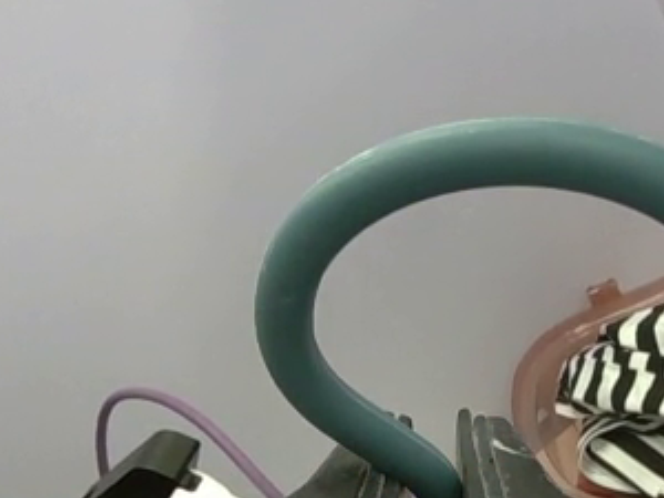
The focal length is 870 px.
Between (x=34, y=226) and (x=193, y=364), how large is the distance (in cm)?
18.7

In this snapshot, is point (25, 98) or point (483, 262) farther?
point (483, 262)

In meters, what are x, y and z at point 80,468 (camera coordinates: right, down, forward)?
(-0.228, 0.202, 0.819)

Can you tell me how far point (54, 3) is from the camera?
0.738 m

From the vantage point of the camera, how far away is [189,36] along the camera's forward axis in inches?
30.58

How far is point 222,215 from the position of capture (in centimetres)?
81.8

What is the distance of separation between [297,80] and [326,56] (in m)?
0.036

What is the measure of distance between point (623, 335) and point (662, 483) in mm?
141

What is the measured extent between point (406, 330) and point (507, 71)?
28.6 cm

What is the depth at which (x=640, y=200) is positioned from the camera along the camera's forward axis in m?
0.080

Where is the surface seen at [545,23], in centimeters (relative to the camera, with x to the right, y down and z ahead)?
(22.1, -23.2, 89.3)

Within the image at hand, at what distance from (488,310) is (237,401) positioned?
0.285 metres

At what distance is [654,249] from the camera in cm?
100.0

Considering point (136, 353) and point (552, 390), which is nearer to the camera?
point (136, 353)

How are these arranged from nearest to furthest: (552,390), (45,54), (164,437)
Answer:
1. (164,437)
2. (45,54)
3. (552,390)

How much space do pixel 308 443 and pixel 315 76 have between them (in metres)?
0.365

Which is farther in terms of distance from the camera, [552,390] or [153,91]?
[552,390]

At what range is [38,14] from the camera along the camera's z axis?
73.7cm

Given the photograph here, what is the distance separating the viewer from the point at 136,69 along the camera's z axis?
768 mm

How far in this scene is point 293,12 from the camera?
0.803 meters

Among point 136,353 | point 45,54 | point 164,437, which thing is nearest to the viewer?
point 164,437

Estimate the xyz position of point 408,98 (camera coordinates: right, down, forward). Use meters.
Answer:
(0.076, -0.146, 0.857)

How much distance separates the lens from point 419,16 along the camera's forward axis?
84.4 centimetres
